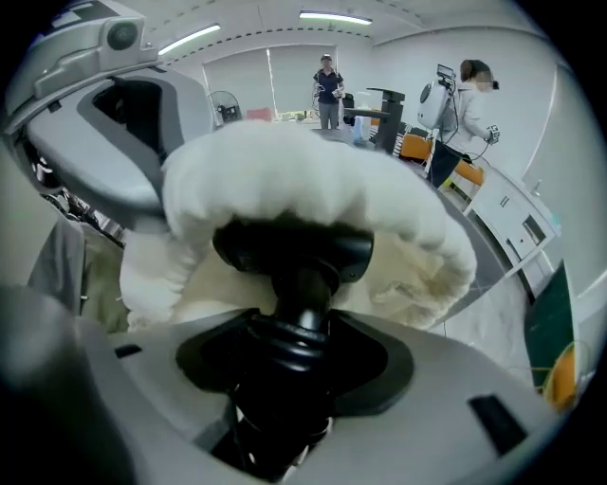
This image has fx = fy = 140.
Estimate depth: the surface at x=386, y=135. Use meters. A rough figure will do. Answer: about 0.28 meters
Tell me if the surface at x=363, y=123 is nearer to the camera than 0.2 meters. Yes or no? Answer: no
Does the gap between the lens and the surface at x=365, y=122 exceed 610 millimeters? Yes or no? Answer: no
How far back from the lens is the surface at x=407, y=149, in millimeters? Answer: about 1875 millimeters
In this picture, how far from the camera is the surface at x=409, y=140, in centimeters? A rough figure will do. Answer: about 176 centimeters
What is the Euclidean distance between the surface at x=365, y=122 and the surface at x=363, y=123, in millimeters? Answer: about 8 millimeters
